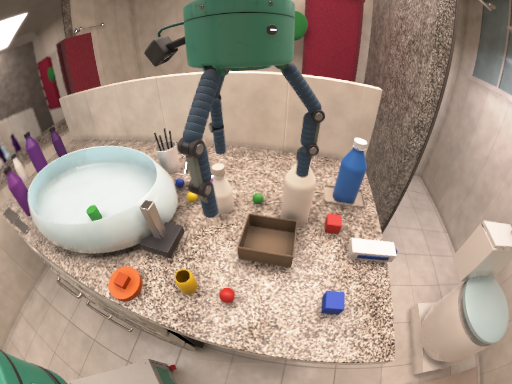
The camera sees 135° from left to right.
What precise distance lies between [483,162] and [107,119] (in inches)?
112.35

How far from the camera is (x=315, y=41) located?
1527 mm

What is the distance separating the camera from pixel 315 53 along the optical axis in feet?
5.25

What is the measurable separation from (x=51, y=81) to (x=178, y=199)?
1.77 meters

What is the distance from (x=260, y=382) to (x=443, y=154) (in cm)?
267.7

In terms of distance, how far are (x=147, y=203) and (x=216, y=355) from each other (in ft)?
3.38

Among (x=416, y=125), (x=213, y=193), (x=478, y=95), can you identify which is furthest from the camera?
(x=478, y=95)

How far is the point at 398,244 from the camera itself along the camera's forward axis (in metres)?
1.54

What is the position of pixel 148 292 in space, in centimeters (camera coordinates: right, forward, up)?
(-27.5, 46.9, -25.7)

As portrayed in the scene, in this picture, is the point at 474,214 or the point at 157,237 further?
the point at 474,214

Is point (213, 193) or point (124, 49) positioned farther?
point (124, 49)

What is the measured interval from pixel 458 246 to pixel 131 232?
2412 mm

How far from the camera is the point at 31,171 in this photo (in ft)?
3.63

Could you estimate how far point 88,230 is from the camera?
0.48m

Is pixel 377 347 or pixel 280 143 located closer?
pixel 377 347

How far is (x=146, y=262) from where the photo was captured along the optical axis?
537mm

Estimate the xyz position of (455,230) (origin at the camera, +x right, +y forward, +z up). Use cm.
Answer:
(192.0, 145.2, -37.0)

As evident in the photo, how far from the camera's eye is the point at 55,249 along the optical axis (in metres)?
0.53

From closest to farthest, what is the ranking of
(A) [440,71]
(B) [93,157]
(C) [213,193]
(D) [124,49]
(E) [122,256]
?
(C) [213,193], (E) [122,256], (A) [440,71], (B) [93,157], (D) [124,49]

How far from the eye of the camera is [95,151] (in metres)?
0.85

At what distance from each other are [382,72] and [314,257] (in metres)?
1.41

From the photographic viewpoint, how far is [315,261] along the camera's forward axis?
1.800ft

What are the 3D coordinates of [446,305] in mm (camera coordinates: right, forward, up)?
(1019, 733, -607)
